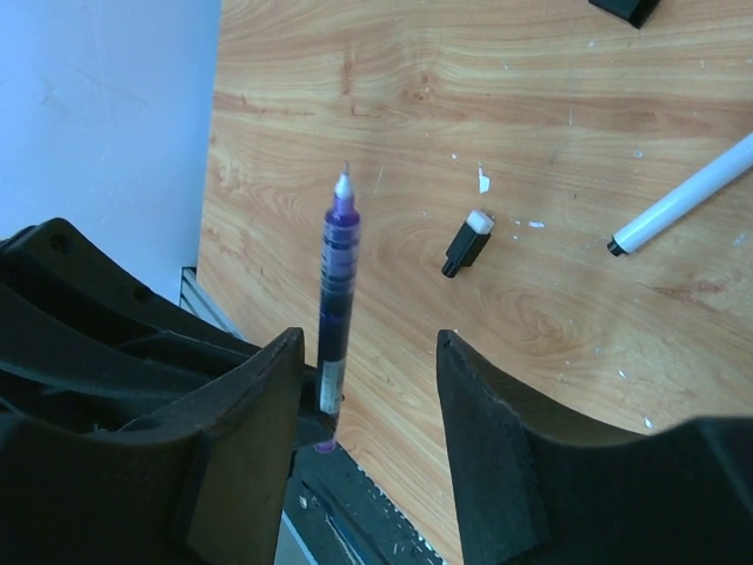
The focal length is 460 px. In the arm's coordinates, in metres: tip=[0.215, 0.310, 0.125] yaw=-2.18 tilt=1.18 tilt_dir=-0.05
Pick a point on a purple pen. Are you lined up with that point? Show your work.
Purple pen: at (341, 238)
Spot straight below the gripper: (551, 325)
Error right in the picture ≈ 0.028 m, after correcting for the viewing angle (in raw pixels, the point is left of the landing spot)
Error up in the picture ≈ 0.028 m
Picture right, in the arm's axes = (cos(yaw), sin(yaw)) = (cos(-2.18), sin(-2.18)) = (-0.572, -0.820)
Picture up, in the arm's axes = (-sin(yaw), cos(yaw)) = (0.820, -0.572)
Move = error right × picture right + error up × picture up = 0.028 × (-0.572, -0.820) + 0.028 × (0.820, -0.572) = (0.007, -0.039) m
Goal = tip + move = (0.215, 0.310) + (0.007, -0.039) = (0.222, 0.271) m
Distance to move = √(0.007² + (-0.039)²) = 0.040 m
Lined up (within 0.02 m)? 0.040 ≥ 0.02, so no
